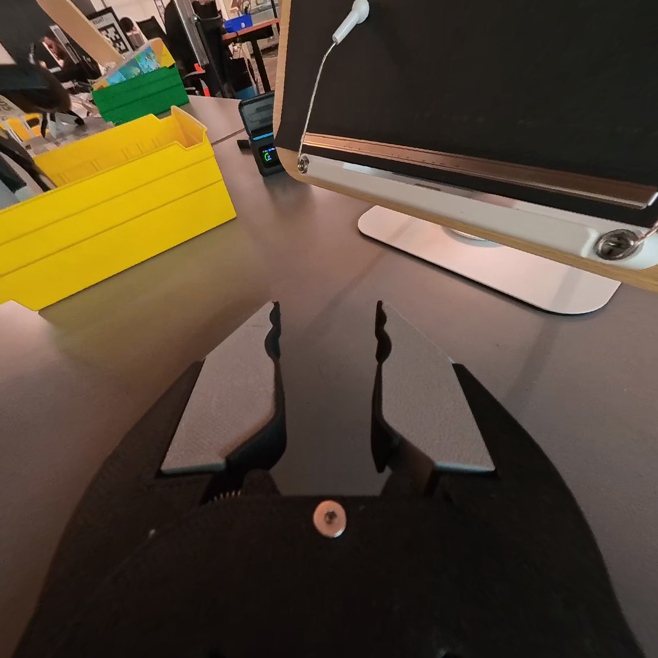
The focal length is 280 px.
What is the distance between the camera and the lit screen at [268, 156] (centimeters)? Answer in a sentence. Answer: The estimated depth of the lit screen at [268, 156] from the camera is 42.3 cm.
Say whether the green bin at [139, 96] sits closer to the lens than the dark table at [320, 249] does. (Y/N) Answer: N
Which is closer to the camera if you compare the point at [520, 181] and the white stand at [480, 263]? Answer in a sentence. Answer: The nearer to the camera, of the point at [520, 181] and the white stand at [480, 263], is the point at [520, 181].
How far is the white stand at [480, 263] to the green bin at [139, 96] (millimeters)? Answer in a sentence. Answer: distance from the white stand at [480, 263] to the green bin at [139, 96] is roughly 1231 mm
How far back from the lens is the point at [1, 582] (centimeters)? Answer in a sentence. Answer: Measured from the camera, the point at [1, 582] is 15.7 cm away.
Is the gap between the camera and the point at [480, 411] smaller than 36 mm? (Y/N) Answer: N
